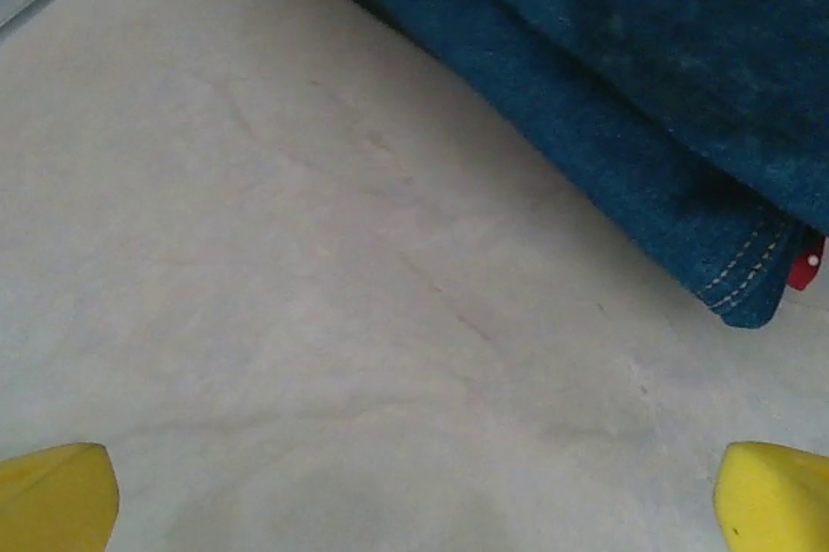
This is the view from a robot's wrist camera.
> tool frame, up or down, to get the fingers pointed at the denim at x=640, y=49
up
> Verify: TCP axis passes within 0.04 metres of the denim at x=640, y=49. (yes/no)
no
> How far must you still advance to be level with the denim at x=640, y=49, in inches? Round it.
approx. 3 inches
